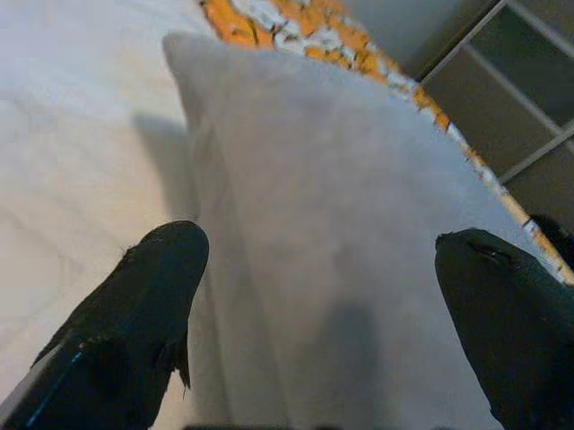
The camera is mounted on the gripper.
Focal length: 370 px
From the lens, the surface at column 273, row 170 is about 20.3 cm away.
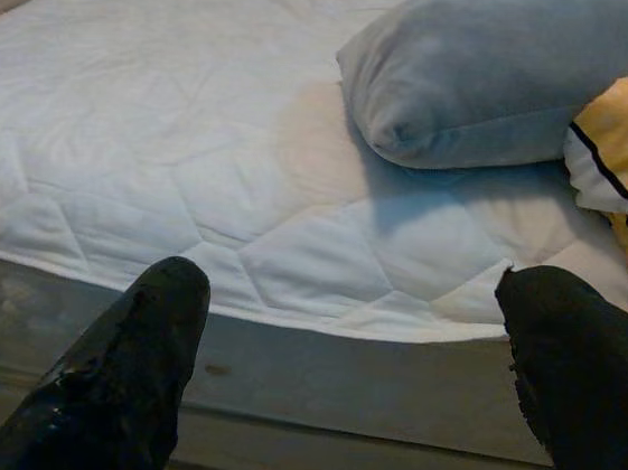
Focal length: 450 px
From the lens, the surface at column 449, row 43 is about 35.7 cm away.
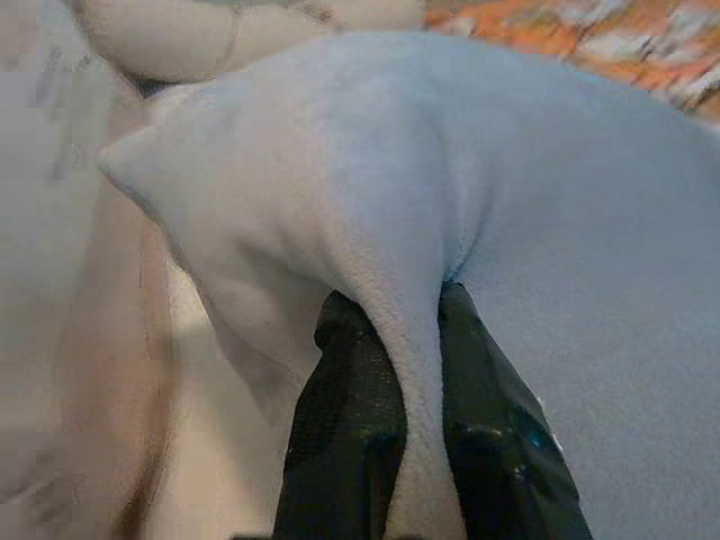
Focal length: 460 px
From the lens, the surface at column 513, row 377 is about 6.5 cm away.
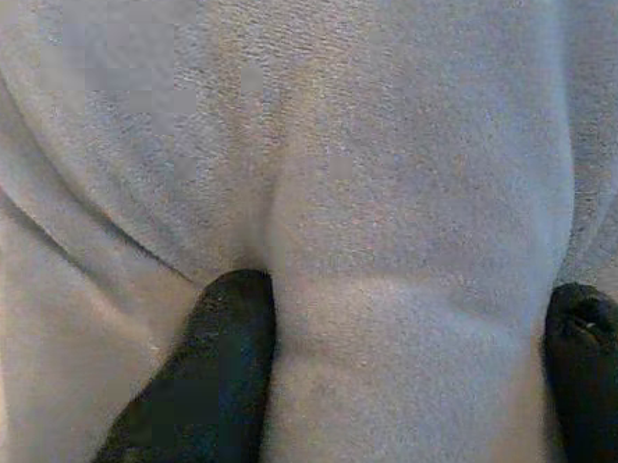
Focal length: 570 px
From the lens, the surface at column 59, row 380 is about 10.1 cm away.
